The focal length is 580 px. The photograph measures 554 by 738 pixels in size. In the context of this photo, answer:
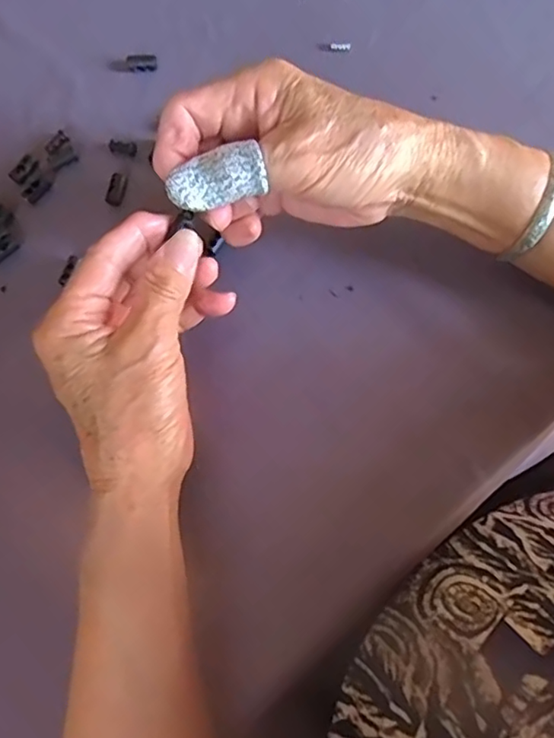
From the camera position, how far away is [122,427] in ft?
0.794

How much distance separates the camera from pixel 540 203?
27.4 centimetres

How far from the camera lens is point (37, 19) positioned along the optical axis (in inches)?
15.43

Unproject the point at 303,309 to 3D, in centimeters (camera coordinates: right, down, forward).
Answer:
(1.5, -3.4, 33.2)

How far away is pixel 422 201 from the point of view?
0.283 m

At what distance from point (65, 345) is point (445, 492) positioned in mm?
202

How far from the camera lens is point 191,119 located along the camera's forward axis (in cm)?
26.1

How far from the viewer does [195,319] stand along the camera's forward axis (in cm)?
30.0

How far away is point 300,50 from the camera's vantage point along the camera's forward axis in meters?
0.387

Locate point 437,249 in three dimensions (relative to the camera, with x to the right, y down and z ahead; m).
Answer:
(0.091, -0.068, 0.329)

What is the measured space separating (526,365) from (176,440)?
0.193 meters

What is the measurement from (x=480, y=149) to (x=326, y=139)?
0.247 ft

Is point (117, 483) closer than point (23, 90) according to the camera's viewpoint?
Yes

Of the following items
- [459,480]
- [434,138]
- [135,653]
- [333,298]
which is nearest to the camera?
[135,653]

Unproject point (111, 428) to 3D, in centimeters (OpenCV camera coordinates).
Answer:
(-6.9, 2.5, 24.1)

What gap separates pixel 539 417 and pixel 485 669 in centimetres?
12.9

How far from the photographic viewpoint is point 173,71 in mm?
379

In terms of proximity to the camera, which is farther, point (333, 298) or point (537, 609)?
point (333, 298)

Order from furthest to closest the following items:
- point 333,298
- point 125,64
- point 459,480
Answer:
point 125,64 → point 333,298 → point 459,480

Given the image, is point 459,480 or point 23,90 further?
point 23,90

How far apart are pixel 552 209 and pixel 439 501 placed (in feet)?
0.510

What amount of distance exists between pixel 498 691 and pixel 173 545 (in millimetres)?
161

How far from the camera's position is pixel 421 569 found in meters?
0.331
